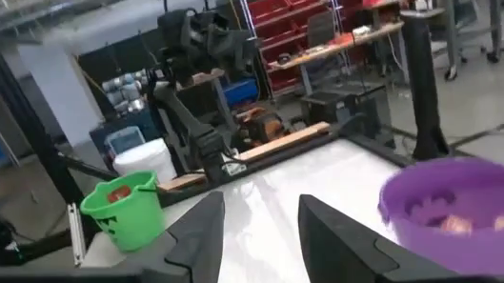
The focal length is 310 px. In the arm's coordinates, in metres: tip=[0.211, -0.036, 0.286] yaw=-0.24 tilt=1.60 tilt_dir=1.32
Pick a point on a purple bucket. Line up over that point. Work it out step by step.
Purple bucket: pixel (467, 188)
Spot straight below the gripper: below the image
Gap right in the image ≈ 0.225 m
Gap up in the image ≈ 0.257 m
Image right, in the arm's axes = (cos(yaw), sin(yaw)) = (cos(-0.24), sin(-0.24)) = (0.971, -0.238)
Image up, in the arm's axes = (-sin(yaw), cos(yaw)) = (0.238, 0.971)
Move = gap right × image right + gap up × image up = 0.225 × (0.971, -0.238) + 0.257 × (0.238, 0.971) = (0.280, 0.196) m
Target = tip + move = (0.211, -0.036) + (0.280, 0.196) = (0.491, 0.160) m
Distance to move = √(0.280² + 0.196²) = 0.342 m
Lined up already (within 0.02 m)? 0.342 ≥ 0.02, so no
